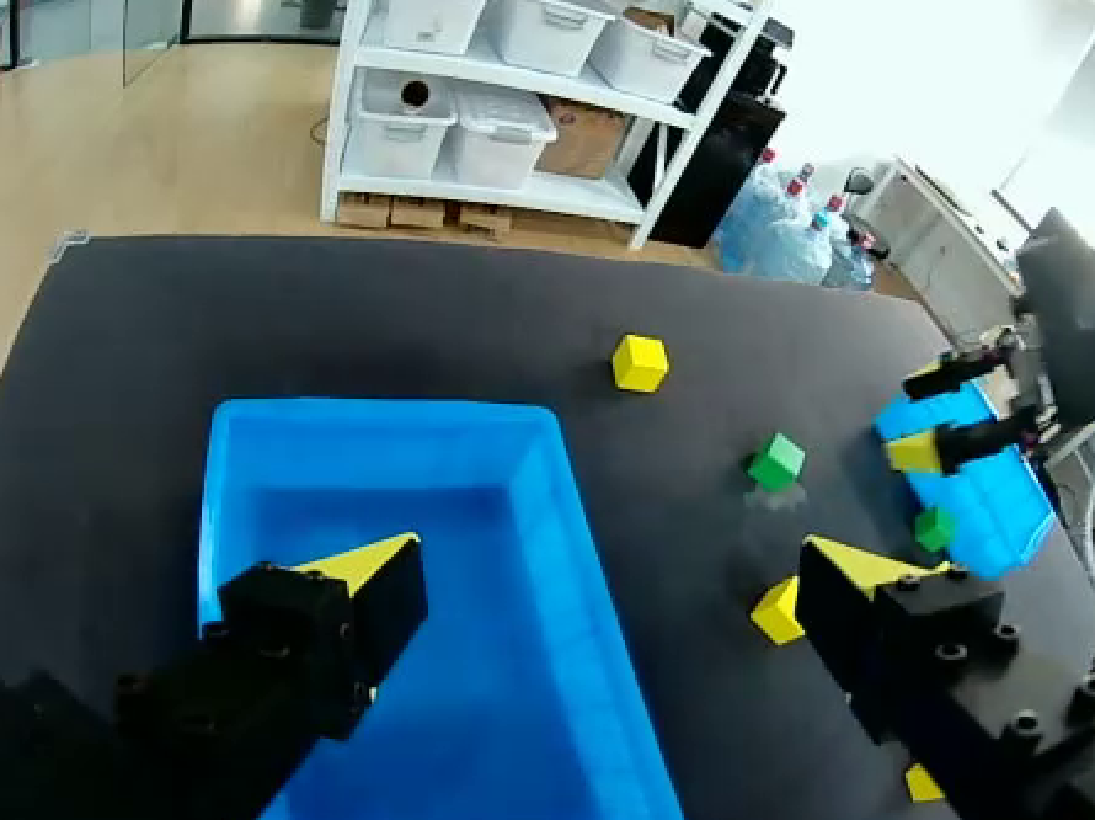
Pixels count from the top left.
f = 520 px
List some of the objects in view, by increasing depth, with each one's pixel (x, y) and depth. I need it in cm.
1. yellow cube: [773, 614]; 28.5 cm
2. green cube: [778, 464]; 36.8 cm
3. yellow cube: [641, 363]; 38.0 cm
4. green cube: [933, 528]; 39.5 cm
5. blue plastic tray: [1002, 515]; 47.4 cm
6. white metal shelf: [481, 62]; 118.8 cm
7. clear plastic storage bin: [387, 139]; 127.0 cm
8. clear plastic storage bin: [645, 62]; 135.4 cm
9. clear plastic storage bin: [498, 139]; 138.5 cm
10. large plastic water bottle: [793, 249]; 173.0 cm
11. white metal shelf: [611, 198]; 177.4 cm
12. large plastic water bottle: [732, 230]; 201.1 cm

